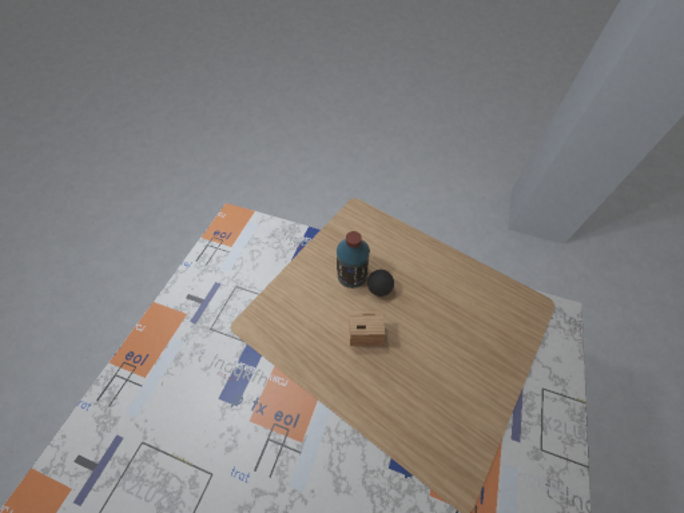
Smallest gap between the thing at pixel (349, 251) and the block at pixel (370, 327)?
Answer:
0.081 m
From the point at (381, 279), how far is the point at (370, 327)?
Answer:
0.108 m
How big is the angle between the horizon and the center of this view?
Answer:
56 degrees
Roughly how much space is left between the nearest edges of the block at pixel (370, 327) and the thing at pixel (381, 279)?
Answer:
0.050 m
